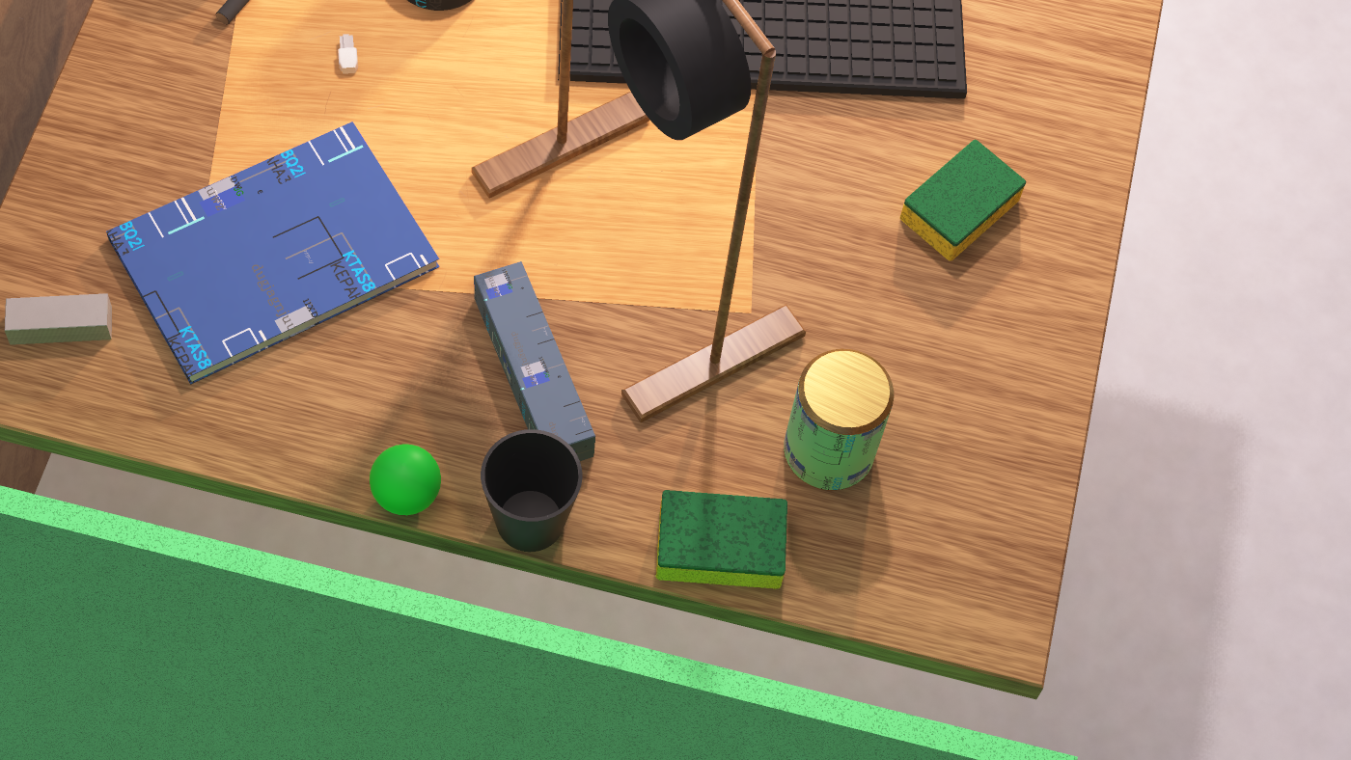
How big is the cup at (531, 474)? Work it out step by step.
True span ≈ 8.9 cm
Edges: (516, 432), (555, 541)
Apparent span = sqrt((555 - 516)^2 + (541 - 432)^2) = 116 px
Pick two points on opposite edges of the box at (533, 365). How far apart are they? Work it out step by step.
True span ≈ 4.6 cm
Edges: (507, 377), (560, 355)
Apparent span = sqrt((560 - 507)^2 + (377 - 355)^2) = 57 px
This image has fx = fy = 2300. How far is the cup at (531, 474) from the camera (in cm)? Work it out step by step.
Depth = focal length * true span / apparent span = 2300 * 8.9 / 116 = 176.5 cm
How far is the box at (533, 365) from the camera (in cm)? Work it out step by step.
Depth = focal length * true span / apparent span = 2300 * 4.6 / 57 = 185.6 cm
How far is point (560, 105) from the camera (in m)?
1.914
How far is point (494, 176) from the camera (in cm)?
194.5
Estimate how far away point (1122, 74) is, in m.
2.053
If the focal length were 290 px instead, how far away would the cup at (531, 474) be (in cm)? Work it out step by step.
Depth = focal length * true span / apparent span = 290 * 8.9 / 116 = 22.2 cm
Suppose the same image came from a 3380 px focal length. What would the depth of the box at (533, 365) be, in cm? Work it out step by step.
Depth = focal length * true span / apparent span = 3380 * 4.6 / 57 = 272.8 cm
